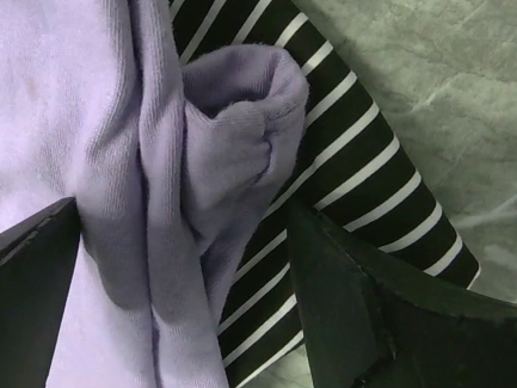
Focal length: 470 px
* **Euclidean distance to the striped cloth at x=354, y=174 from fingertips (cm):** 5.6
